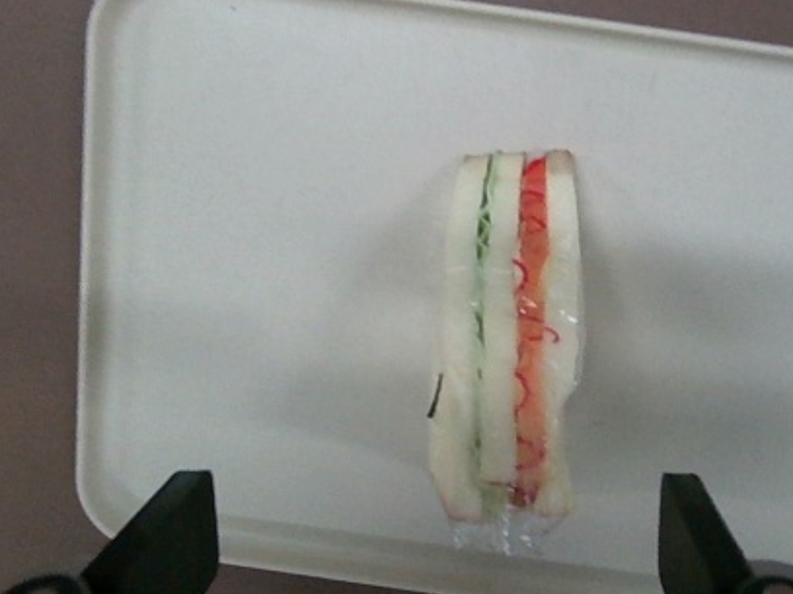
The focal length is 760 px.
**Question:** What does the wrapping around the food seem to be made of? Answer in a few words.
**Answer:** Clear plastic film

**Question:** Along the gripper's pointing direction, would the tray seen at [260, 252] lie beyond a 10 centimetres advance? (yes/no)
**Answer:** yes

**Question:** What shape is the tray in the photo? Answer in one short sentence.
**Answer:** The tray looks rectangular with rounded corners.

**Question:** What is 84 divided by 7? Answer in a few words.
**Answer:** 12

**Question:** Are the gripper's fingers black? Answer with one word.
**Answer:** Yes

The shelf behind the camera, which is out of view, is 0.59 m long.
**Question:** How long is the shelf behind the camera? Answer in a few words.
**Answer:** 0.59 m

